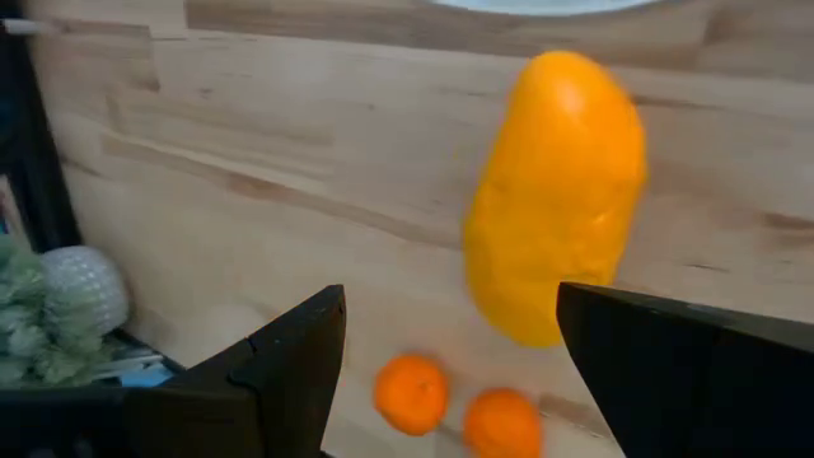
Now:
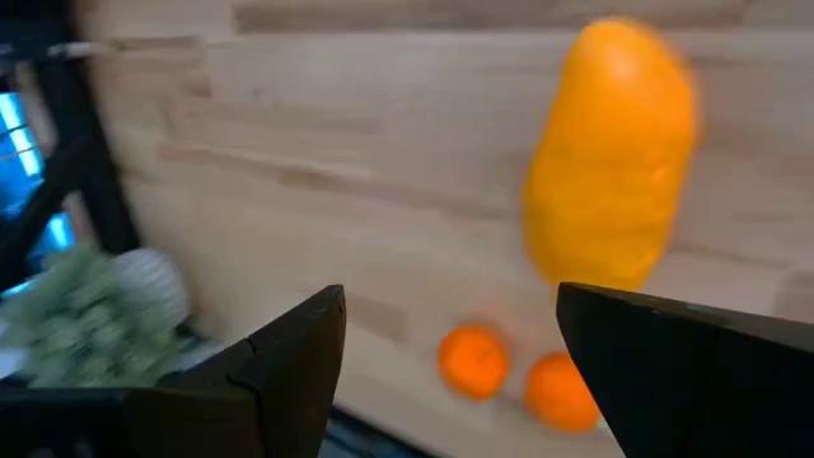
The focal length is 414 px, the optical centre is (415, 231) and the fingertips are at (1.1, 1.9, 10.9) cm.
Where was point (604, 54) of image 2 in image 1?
[553, 87]
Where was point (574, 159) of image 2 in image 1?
[514, 195]
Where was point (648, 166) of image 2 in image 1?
[592, 206]
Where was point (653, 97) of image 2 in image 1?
[597, 138]
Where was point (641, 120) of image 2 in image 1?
[585, 160]
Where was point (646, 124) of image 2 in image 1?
[590, 164]
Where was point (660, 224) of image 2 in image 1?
[601, 269]
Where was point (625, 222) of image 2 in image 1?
[564, 264]
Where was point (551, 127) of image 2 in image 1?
[492, 159]
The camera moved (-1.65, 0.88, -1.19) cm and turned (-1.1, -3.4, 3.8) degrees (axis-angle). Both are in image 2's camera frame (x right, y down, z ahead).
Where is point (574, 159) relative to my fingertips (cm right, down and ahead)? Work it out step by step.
Match in image 1: (514, 195)
Lens distortion: small
Corrected for the turn = (514, 195) rotated by (1.1, 3.4, -3.8) degrees = (538, 179)
Disparity in x = 538 - 574 = -36 px
Pixels from centre = 538 - 415 = 123 px
Depth = (focal length * move right - pixels from centre * move ahead) / disparity = (414 * (-1.65) - 123 * (-1.19)) / (-36) = (-683.1 - (-146.37)) / (-36) = -536.73 / (-36) = 14.9 cm
Right of the camera = (x - centre x) * depth / focal length = (574 - 415) * 14.9 / 414 = 5.7 cm
Down from the camera = (y - centre y) * depth / focal length = (159 - 231) * 14.9 / 414 = -2.6 cm
From the fingertips = (right, down, depth) - fingertips = (5.7, -2.6, 14.9) - (1.1, 1.9, 10.9) = (4.6, -4.5, 4.0) cm
Would closing now pinch that exact spot? no
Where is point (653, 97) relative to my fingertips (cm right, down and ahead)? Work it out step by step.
Match in image 1: (597, 138)
Lens distortion: small
Corrected for the turn = (597, 138) rotated by (1.1, 3.4, -3.8) degrees = (621, 114)
Disparity in x = 621 - 653 = -32 px
Pixels from centre = 621 - 415 = 206 px
Depth = (focal length * move right - pixels from centre * move ahead) / disparity = (414 * (-1.65) - 206 * (-1.19)) / (-32) = (-683.1 - (-245.14)) / (-32) = -437.96 / (-32) = 13.7 cm
Right of the camera = (x - centre x) * depth / focal length = (653 - 415) * 13.7 / 414 = 7.9 cm
Down from the camera = (y - centre y) * depth / focal length = (97 - 231) * 13.7 / 414 = -4.4 cm
From the fingertips = (right, down, depth) - fingertips = (7.9, -4.4, 13.7) - (1.1, 1.9, 10.9) = (6.8, -6.3, 2.8) cm
Would closing now pinch that exact spot? no
